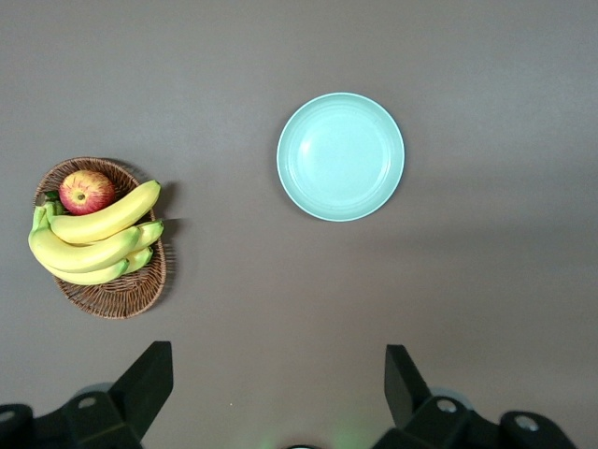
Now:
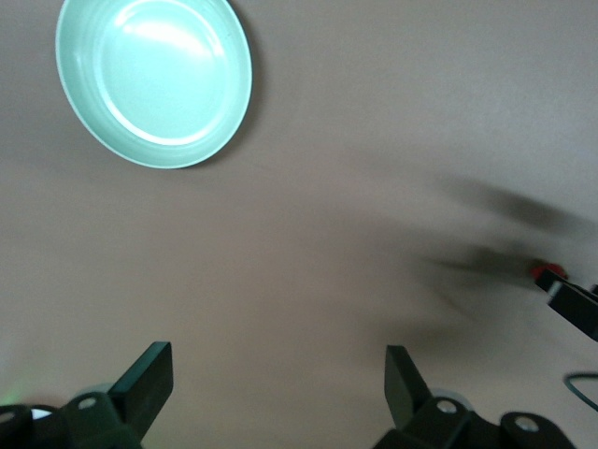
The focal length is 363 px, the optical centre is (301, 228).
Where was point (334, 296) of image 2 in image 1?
[494, 272]
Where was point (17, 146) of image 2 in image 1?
[250, 240]
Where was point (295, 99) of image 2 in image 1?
[427, 145]
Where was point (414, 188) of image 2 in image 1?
[525, 174]
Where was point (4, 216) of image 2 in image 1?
[246, 293]
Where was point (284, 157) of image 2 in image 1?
[430, 185]
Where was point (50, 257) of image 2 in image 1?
[281, 314]
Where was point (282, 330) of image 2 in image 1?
[463, 314]
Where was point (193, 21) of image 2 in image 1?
[353, 122]
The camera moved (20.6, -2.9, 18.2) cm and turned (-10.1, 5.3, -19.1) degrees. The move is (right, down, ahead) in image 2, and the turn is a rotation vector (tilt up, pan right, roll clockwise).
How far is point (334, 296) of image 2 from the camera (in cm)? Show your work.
Match in image 1: (494, 272)
Lens distortion: small
Corrected for the turn = (494, 272) rotated by (10.1, -5.3, 19.1) degrees = (437, 260)
Shift in x = 437 - 334 = 103 px
Pixels from centre = 437 - 301 = 136 px
Depth = (focal length · move right - pixels from centre · move ahead) / shift = (363 · 20.6 - 136 · 18.2) / 103 = (7477.8 - 2475.2) / 103 = 5002.6 / 103 = 48.6 cm
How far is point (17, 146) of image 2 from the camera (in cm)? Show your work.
Match in image 1: (250, 240)
Lens distortion: small
Corrected for the turn = (250, 240) rotated by (10.1, -5.3, 19.1) degrees = (224, 153)
Shift in x = 224 - 17 = 207 px
Pixels from centre = 224 - 301 = -77 px
Depth = (focal length · move right - pixels from centre · move ahead) / shift = (363 · 20.6 - (-77) · 18.2) / 207 = (7477.8 - (-1401.4)) / 207 = 8879.2 / 207 = 42.9 cm
